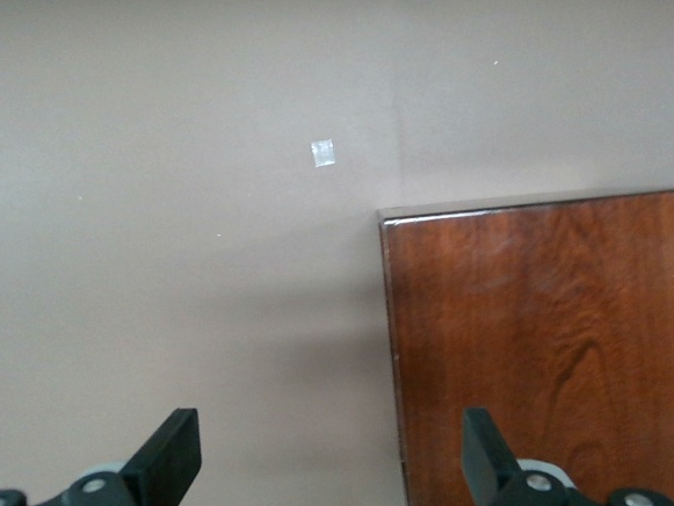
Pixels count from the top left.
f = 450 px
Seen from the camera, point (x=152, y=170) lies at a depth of 22.2 inches.
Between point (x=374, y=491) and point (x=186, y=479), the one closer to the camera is point (x=186, y=479).
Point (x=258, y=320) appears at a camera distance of 22.9 inches.
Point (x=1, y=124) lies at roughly 22.3 inches from the camera.
